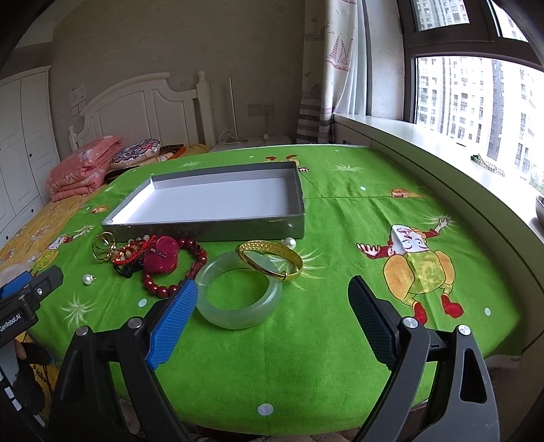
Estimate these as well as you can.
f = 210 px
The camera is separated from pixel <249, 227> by 9.0 inches.
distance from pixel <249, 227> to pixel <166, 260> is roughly 3.8 inches
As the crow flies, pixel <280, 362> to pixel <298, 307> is 2.0 inches.
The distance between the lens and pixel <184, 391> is 4.1 inches.
